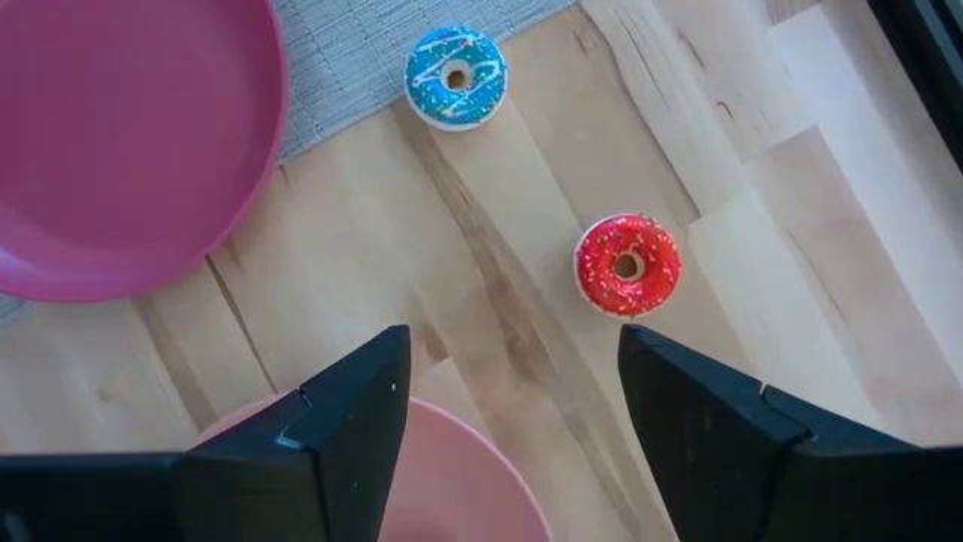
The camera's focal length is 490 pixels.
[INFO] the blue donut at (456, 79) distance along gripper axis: 151 mm
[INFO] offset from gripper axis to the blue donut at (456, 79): left: 22 mm; up: 60 mm
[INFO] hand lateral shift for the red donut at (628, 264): right: 57 mm
